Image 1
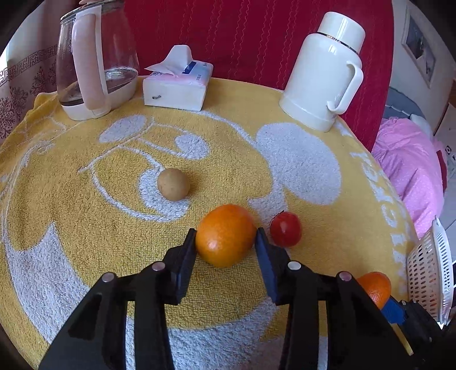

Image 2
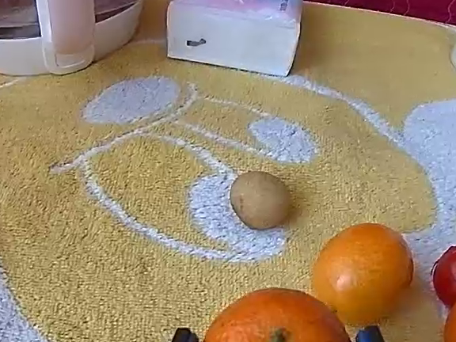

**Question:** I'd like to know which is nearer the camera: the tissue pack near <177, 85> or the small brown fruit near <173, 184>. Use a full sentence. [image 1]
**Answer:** Of the tissue pack near <177, 85> and the small brown fruit near <173, 184>, the camera is closer to the small brown fruit.

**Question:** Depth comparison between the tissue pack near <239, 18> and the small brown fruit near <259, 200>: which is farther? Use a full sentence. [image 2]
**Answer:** Comparing the tissue pack near <239, 18> with the small brown fruit near <259, 200>, the object at greater depth is the tissue pack.

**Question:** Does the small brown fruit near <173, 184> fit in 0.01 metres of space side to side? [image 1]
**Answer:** No.

